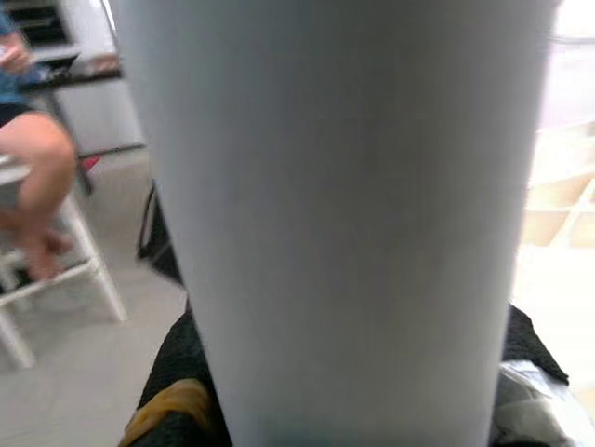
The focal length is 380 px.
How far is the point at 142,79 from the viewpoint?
1.87 inches

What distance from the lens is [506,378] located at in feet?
0.211

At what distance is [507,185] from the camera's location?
4.8 cm

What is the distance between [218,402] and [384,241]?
4.0cm

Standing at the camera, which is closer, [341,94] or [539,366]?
[341,94]

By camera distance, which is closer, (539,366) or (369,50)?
(369,50)

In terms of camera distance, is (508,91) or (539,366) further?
(539,366)

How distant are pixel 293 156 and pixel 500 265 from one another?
0.034 meters

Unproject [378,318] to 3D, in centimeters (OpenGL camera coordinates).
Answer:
(1.1, -1.4, -5.3)

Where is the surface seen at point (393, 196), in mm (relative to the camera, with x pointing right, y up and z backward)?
(12, 3, -46)

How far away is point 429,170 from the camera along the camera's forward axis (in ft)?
0.147

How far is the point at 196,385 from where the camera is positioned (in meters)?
0.063

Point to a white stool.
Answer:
(76, 271)

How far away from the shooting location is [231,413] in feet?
0.204

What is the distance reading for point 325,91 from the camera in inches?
1.66

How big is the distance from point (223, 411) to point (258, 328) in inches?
0.74

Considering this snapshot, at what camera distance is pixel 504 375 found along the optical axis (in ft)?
0.211
